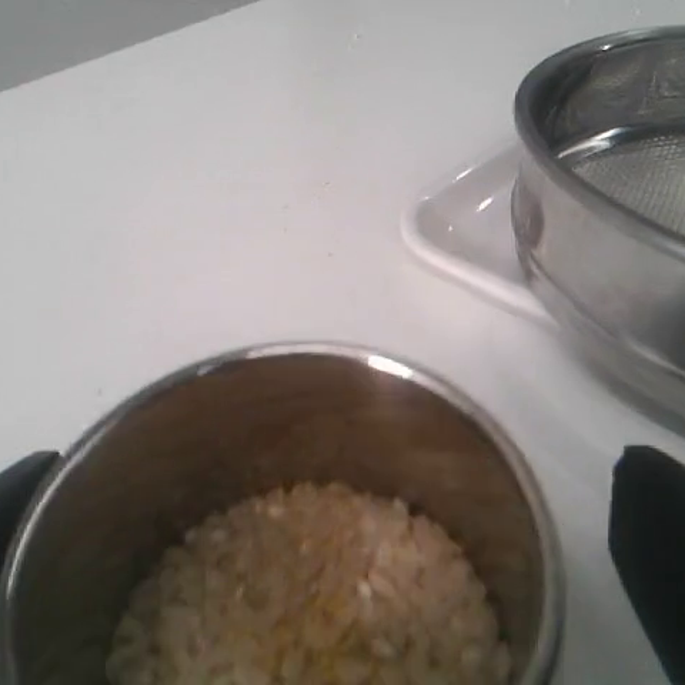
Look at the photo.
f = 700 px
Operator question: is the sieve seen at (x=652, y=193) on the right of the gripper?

Yes

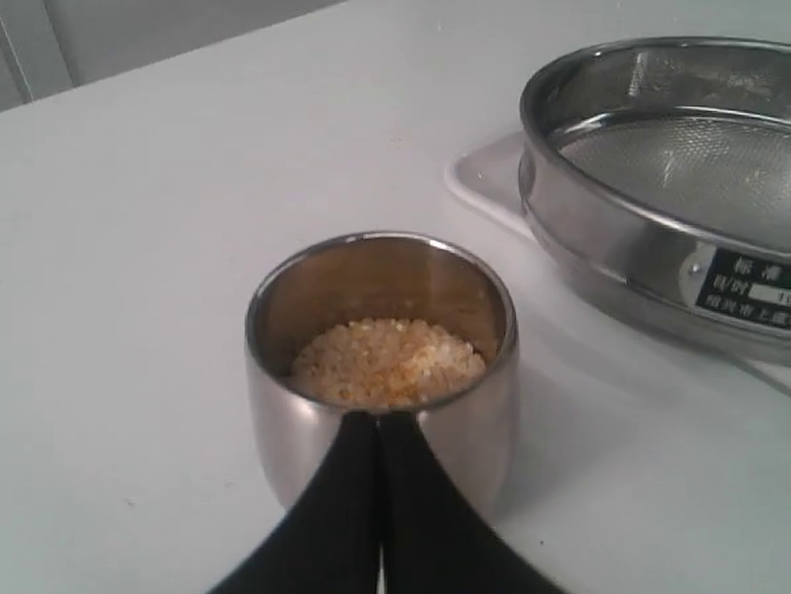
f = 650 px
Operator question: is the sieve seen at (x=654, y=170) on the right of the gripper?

Yes

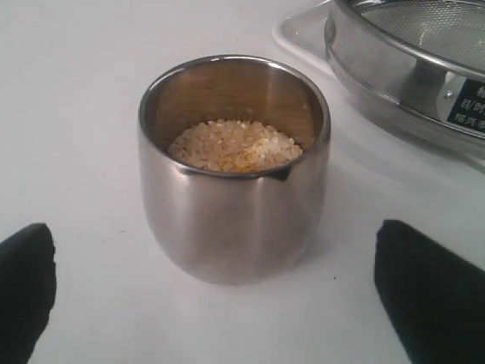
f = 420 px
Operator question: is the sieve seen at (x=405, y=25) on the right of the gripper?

Yes

